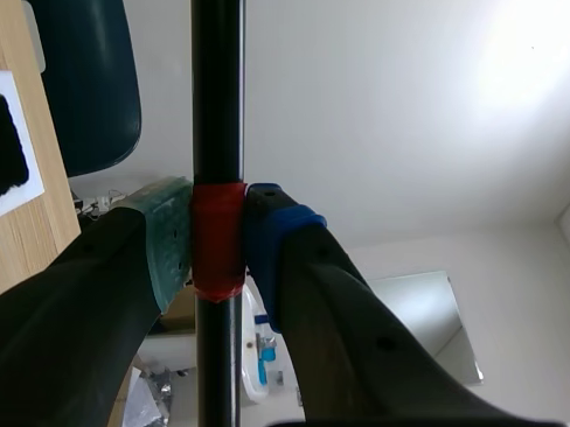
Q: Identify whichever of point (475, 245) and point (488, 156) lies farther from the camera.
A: Point (475, 245).
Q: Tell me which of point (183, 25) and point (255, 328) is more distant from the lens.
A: Point (255, 328).
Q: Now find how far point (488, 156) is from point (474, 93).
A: About 0.5 meters.
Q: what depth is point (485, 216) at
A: About 2.6 meters.
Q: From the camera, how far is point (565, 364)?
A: About 2.5 meters.
